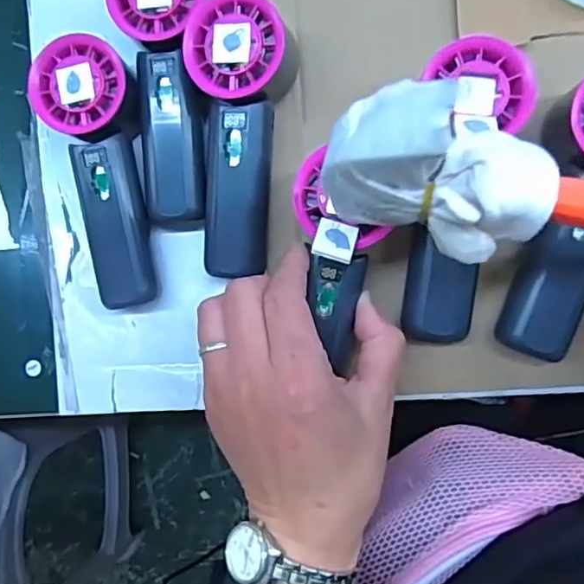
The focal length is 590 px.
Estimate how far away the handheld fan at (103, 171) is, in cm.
35.9
